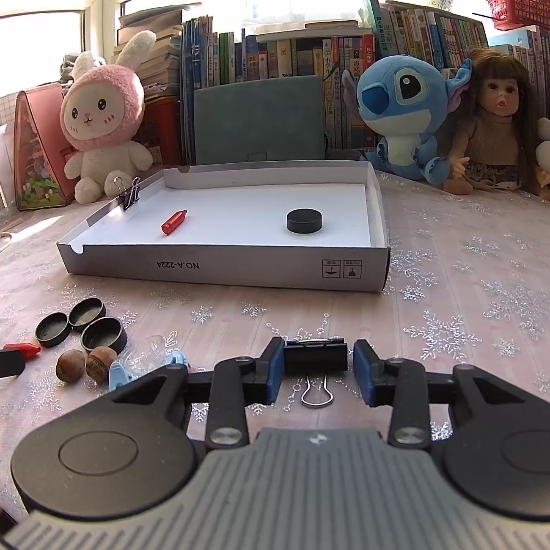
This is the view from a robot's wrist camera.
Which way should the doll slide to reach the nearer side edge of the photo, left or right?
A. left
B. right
B
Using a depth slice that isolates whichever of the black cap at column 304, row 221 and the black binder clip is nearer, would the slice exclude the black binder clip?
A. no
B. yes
A
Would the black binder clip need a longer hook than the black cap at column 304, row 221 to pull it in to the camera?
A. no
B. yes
A
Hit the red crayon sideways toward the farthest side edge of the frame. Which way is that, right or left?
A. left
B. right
B
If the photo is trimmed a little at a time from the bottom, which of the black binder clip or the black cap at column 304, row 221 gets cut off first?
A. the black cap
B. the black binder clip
B
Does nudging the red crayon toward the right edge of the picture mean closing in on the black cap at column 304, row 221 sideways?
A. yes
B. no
A
